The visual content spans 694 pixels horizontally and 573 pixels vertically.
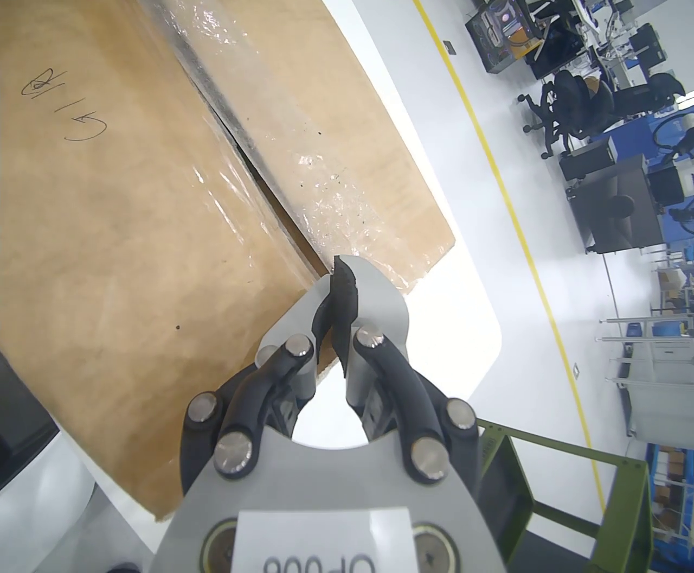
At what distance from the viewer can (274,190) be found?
14.1cm

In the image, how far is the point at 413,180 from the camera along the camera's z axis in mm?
201

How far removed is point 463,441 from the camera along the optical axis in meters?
0.07

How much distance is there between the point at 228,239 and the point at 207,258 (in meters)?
0.01

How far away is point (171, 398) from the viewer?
10.8 centimetres

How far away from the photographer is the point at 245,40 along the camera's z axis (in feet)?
0.48

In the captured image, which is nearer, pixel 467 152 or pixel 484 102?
pixel 467 152

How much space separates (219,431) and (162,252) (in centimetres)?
8.2

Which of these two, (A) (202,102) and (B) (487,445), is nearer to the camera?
(A) (202,102)

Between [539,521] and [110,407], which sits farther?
[539,521]

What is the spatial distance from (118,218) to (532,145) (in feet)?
10.77

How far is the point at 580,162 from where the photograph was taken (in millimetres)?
2599

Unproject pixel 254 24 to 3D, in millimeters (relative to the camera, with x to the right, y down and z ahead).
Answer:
(-50, -159, 151)

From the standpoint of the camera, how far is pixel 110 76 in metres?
0.11

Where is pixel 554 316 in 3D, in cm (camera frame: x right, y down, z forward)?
(190.3, 32.3, 214.5)

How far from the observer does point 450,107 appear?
5.530 feet

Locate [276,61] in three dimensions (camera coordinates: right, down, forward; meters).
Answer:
(-0.037, -0.136, 0.155)

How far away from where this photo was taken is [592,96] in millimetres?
2125

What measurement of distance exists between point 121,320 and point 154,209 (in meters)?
0.05

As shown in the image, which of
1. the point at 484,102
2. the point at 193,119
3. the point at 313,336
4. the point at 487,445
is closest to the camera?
the point at 313,336

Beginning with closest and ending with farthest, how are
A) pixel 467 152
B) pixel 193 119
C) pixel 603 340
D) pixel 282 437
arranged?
pixel 282 437, pixel 193 119, pixel 467 152, pixel 603 340

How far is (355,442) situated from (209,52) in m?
0.39

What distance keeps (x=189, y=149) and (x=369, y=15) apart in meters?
1.96
